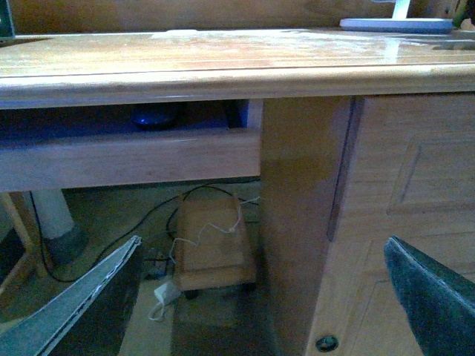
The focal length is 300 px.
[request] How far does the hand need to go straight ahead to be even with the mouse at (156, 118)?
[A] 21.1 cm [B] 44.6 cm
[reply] [A] 21.1 cm
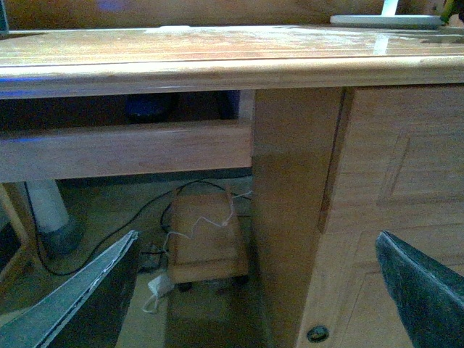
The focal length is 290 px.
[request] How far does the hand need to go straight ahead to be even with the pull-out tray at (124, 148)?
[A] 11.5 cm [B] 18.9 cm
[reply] [B] 18.9 cm
